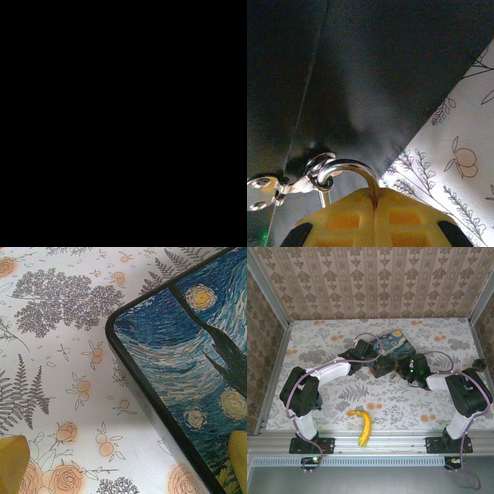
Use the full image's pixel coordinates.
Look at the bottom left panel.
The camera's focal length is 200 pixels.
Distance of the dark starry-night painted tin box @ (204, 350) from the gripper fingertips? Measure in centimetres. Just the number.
7.2

